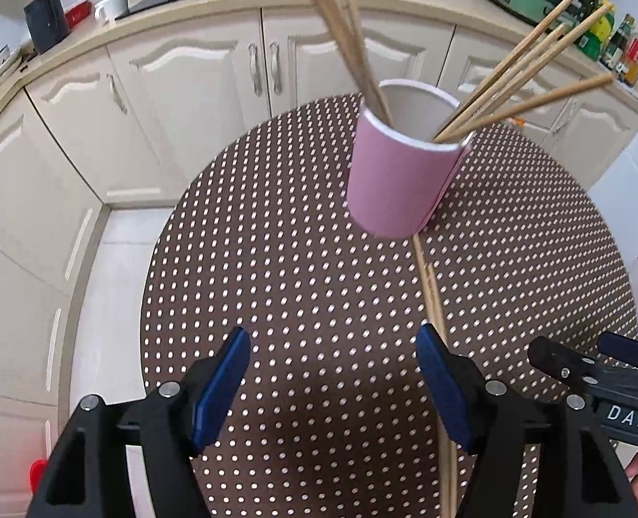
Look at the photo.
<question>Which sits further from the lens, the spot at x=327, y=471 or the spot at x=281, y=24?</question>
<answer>The spot at x=281, y=24</answer>
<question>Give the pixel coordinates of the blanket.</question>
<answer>Not in the image</answer>
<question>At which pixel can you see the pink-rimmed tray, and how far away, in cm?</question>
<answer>No pink-rimmed tray in view</answer>
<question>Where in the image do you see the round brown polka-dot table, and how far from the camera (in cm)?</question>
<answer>x=282, y=270, 24 centimetres</answer>
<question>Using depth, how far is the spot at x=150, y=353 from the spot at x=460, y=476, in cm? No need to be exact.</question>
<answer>Roughly 26 centimetres</answer>
